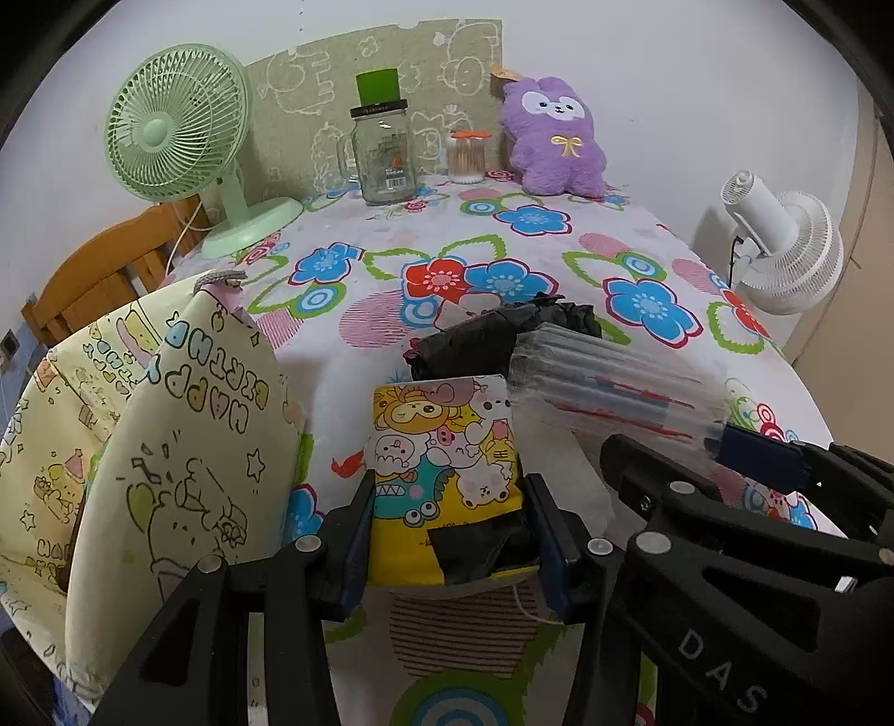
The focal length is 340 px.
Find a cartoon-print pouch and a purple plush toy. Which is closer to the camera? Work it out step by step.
Cartoon-print pouch: pixel (448, 522), depth ≈ 9.5 cm
Purple plush toy: pixel (557, 154), depth ≈ 35.1 cm
Compare the depths: 9.5 < 35.1
Closer to the camera: cartoon-print pouch
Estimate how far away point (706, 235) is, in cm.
56.4
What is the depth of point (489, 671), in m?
0.097
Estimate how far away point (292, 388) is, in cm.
19.7
